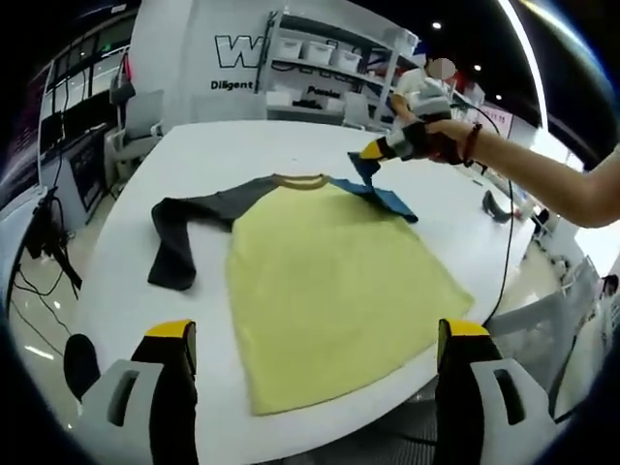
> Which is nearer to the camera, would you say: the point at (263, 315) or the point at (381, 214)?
point at (263, 315)
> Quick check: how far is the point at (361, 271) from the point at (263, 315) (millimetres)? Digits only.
153
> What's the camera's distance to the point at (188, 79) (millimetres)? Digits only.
1554
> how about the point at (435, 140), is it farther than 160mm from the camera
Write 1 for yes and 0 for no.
1
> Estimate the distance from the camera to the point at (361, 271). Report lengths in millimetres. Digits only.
292
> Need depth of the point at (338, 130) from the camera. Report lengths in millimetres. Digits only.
1050
